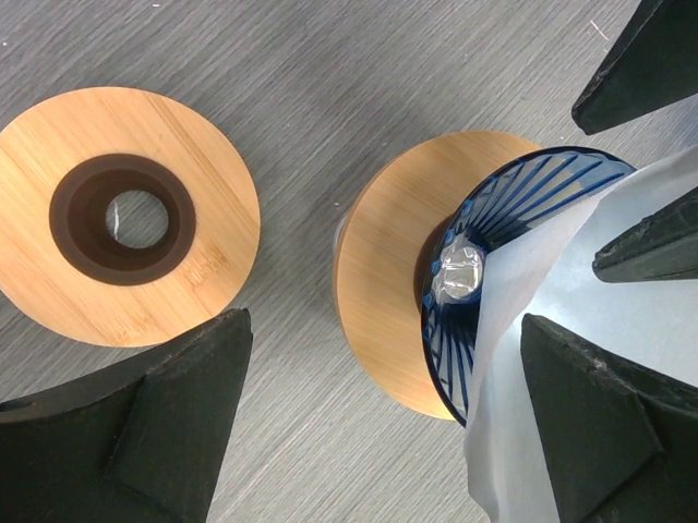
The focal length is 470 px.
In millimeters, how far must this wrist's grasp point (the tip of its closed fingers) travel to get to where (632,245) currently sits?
74

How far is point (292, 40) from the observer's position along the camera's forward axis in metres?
0.256

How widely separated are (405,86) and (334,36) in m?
0.047

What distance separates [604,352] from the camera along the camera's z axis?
0.102 metres

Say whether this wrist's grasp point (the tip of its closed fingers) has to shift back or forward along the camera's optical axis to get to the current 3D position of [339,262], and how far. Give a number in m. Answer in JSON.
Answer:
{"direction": "forward", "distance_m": 0.028}

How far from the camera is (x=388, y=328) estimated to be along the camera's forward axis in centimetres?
18.3

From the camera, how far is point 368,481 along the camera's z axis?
0.957ft

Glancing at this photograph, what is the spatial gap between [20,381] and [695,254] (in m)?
0.293

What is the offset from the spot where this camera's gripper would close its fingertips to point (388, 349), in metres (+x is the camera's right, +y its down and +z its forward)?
(0.004, 0.016, 0.035)

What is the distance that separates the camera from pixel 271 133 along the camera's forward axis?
0.259 meters

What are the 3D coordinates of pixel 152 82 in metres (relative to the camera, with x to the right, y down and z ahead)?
(-0.098, -0.090, 0.246)

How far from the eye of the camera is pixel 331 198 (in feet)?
0.883

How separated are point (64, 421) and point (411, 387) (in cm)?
13.8

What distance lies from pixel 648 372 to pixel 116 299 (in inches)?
8.61

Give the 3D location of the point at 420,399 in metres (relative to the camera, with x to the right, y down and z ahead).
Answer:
(0.029, 0.056, 0.189)

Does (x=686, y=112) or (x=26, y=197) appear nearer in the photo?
(x=26, y=197)

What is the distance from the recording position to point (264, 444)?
0.277m

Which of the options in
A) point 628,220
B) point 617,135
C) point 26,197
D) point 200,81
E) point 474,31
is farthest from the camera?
point 617,135

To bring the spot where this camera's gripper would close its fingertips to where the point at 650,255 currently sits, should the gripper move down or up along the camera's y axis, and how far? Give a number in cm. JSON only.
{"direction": "up", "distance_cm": 2.0}

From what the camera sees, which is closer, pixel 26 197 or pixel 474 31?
pixel 26 197

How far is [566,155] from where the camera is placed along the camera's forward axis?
13.3 centimetres

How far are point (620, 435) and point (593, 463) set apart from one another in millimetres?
15

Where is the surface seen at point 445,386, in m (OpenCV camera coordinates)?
(0.028, 0.036, 0.134)

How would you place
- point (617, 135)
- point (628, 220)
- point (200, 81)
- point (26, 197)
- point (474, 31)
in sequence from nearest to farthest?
point (628, 220) < point (26, 197) < point (200, 81) < point (474, 31) < point (617, 135)

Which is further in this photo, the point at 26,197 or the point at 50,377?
the point at 50,377

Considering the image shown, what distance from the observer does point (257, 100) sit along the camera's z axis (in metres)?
0.256

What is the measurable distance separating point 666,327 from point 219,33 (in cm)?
24.2
